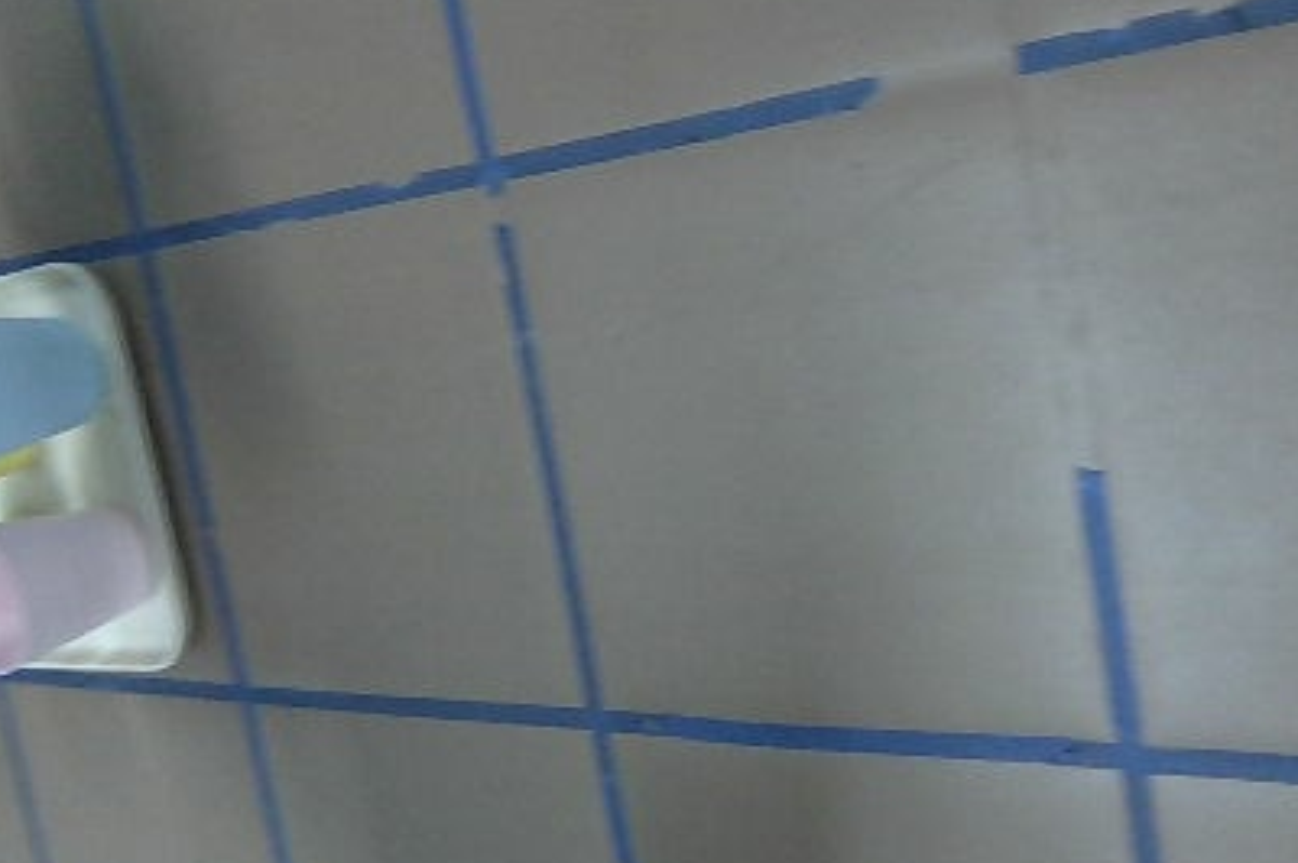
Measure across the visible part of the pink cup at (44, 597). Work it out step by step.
Real size ≈ 6.6 cm
Edges: (32, 521), (53, 649)
Size in the image = √((53 - 32)² + (649 - 521)²) = 130 px
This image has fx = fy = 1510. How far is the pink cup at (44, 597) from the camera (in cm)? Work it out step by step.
Distance = focal length · real size / size in the image = 1510 · 6.6 / 130 = 76.7 cm
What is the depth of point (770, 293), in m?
0.56
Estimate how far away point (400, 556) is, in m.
0.70
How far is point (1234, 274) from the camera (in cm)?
46.8
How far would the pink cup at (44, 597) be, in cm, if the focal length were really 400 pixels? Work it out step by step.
Distance = focal length · real size / size in the image = 400 · 6.6 / 130 = 20.3 cm
